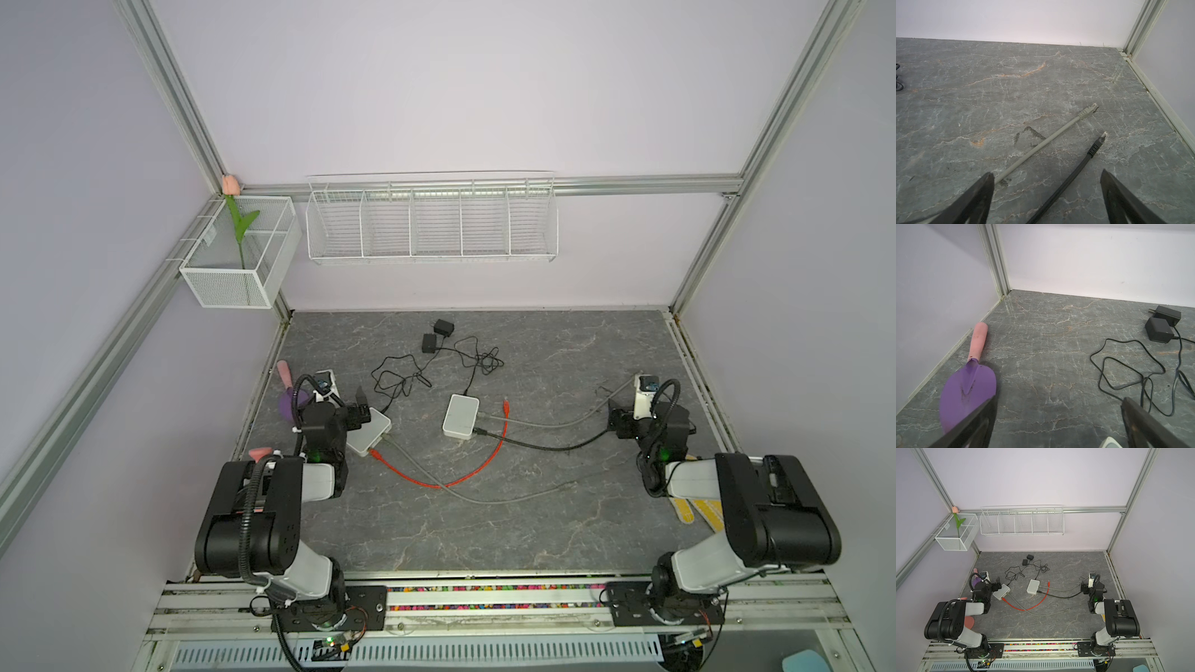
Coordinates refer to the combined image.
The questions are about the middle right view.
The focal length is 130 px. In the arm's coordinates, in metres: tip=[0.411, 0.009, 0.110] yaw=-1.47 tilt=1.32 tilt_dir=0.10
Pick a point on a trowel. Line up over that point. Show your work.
Trowel: pixel (967, 391)
Going straight down, the gripper lands at: (1054, 440)
Offset right in the image ≈ -0.120 m
Offset up in the image ≈ 0.047 m
Image right, in the arm's axes = (cos(yaw), sin(yaw)) = (cos(-1.47), sin(-1.47)) = (0.101, -0.995)
Image up, in the arm's axes = (-sin(yaw), cos(yaw)) = (0.995, 0.101)
Move = offset right × image right + offset up × image up = -0.120 × (0.101, -0.995) + 0.047 × (0.995, 0.101) = (0.035, 0.124) m
New position = tip + move = (0.411, 0.009) + (0.035, 0.124) = (0.446, 0.133) m
Distance to move = √(0.035² + 0.124²) = 0.129 m
Lined up already (within 0.02 m)? 0.129 ≥ 0.02, so no
